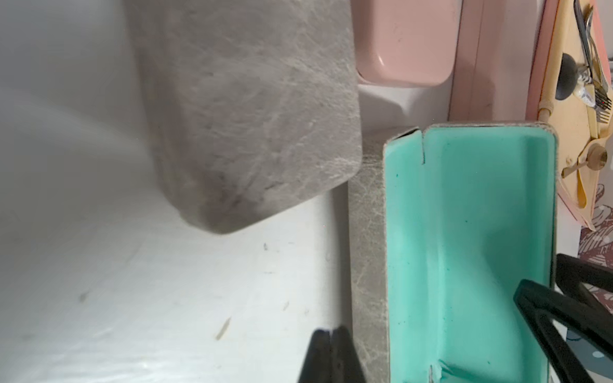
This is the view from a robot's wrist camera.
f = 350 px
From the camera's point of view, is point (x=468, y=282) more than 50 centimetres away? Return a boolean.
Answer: false
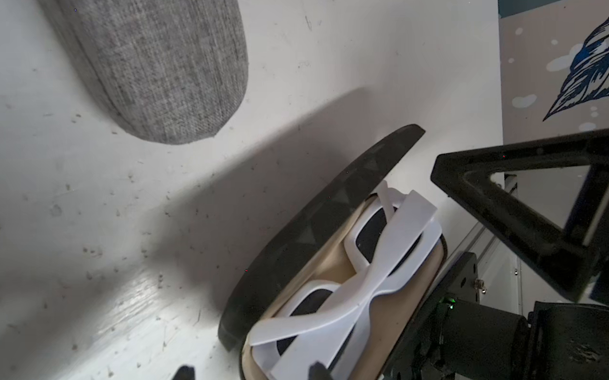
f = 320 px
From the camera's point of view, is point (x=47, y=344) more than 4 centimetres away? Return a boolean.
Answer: true
